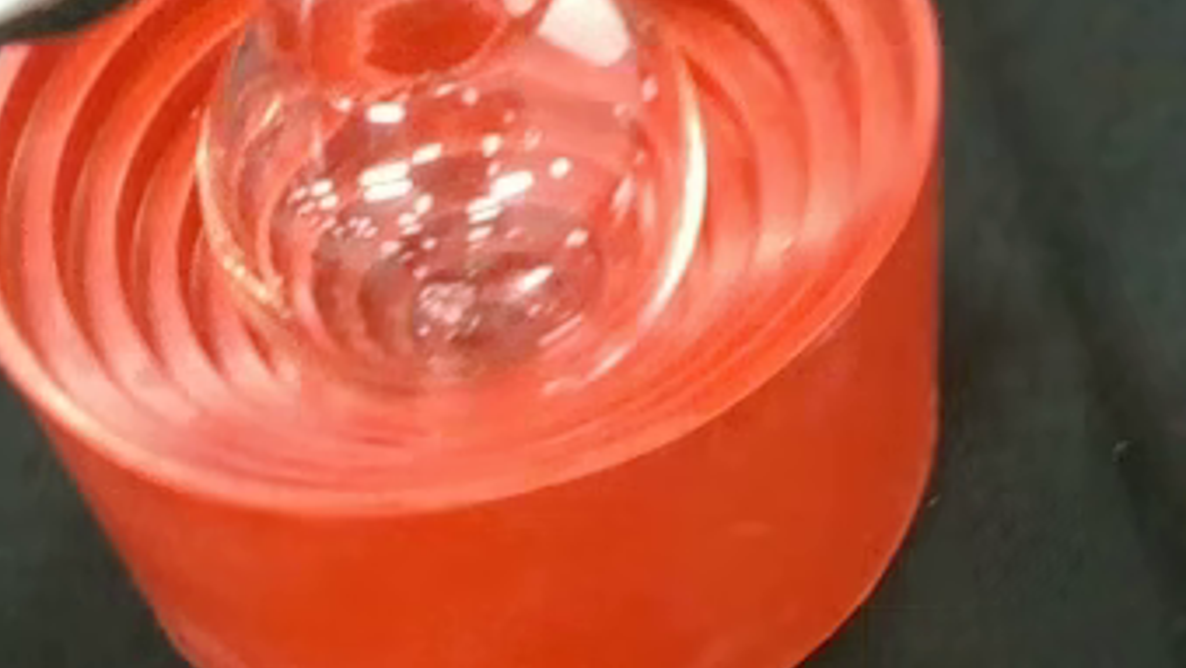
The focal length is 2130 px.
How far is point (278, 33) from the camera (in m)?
0.191
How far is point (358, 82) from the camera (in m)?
0.190
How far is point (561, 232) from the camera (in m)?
0.197
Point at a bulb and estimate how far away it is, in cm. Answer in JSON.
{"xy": [456, 173], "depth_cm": 19.4}
